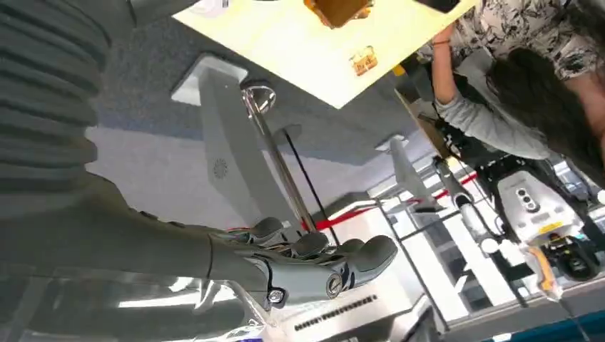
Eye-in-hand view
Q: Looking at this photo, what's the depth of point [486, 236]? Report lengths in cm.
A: The camera is 167 centimeters from point [486, 236].
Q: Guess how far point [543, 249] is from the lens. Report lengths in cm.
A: 151 centimeters.
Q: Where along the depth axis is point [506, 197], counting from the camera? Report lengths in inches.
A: It's roughly 62 inches from the lens.
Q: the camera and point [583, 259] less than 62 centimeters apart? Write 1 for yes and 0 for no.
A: 0
